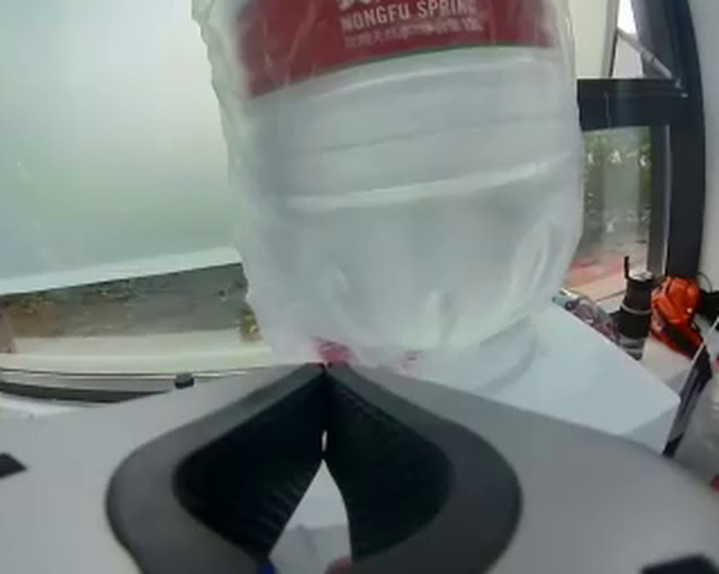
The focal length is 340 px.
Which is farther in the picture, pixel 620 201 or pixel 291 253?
pixel 620 201

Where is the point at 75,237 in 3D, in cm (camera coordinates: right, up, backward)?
(-80.6, 10.1, -78.6)

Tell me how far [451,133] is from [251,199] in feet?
0.411

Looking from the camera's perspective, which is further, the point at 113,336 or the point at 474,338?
the point at 113,336

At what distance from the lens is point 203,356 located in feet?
3.790

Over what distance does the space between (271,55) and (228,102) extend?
0.186 ft

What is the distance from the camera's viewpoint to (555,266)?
0.195 metres

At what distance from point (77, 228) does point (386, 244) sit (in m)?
1.018

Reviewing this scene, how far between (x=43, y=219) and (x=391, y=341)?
3.600 ft

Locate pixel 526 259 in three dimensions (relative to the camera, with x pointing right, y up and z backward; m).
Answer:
(0.090, 0.012, -0.177)

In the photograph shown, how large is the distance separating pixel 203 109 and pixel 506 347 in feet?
2.664

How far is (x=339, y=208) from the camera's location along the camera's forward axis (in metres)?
0.162

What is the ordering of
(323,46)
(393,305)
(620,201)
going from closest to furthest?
(323,46)
(393,305)
(620,201)

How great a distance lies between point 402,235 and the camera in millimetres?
162

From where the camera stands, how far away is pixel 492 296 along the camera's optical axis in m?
0.185

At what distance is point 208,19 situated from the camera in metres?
0.162

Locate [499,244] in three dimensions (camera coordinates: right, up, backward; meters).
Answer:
(0.071, 0.020, -0.167)

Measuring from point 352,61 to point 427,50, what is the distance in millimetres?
34

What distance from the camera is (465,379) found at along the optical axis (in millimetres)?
244

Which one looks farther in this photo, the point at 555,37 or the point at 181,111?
the point at 181,111

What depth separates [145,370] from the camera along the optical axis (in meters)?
1.074

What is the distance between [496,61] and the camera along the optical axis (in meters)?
0.130

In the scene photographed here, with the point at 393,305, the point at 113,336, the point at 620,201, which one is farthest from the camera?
the point at 113,336
